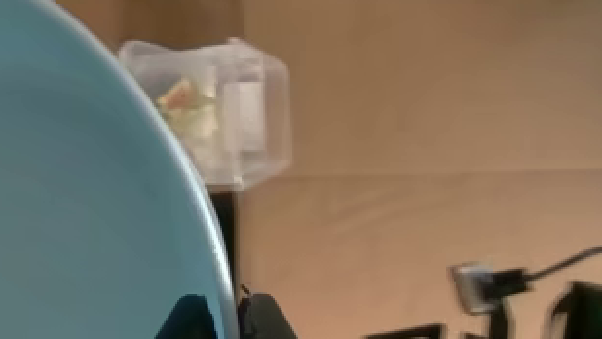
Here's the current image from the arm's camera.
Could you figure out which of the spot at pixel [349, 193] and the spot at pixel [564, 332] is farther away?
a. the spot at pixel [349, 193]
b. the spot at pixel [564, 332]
a
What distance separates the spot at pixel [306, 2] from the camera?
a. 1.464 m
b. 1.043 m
b
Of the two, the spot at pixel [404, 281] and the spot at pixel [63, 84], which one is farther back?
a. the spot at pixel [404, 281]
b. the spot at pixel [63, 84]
a
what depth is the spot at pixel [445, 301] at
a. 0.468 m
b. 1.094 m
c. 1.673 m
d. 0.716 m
b
